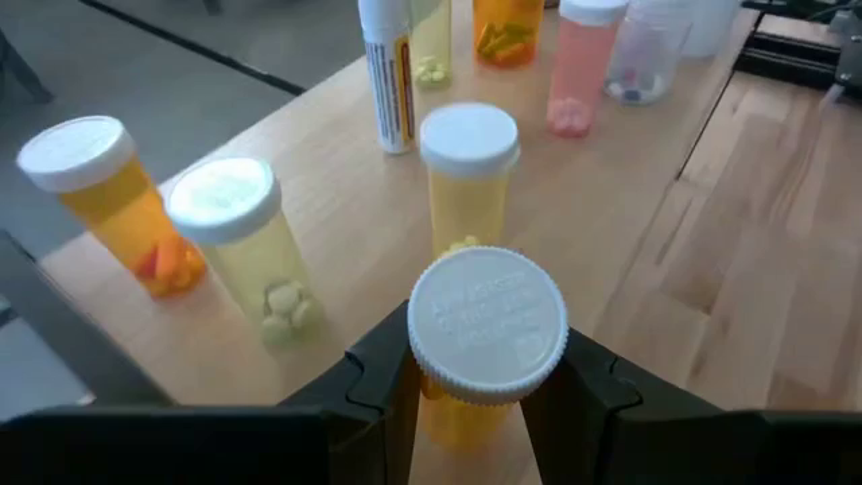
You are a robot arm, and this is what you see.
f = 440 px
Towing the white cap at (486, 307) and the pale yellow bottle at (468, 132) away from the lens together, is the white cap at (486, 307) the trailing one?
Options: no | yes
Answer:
yes
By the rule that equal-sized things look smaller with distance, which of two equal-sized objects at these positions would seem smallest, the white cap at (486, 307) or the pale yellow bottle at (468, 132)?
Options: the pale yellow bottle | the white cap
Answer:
the pale yellow bottle
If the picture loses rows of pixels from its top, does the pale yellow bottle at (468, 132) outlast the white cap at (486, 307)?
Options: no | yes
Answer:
no
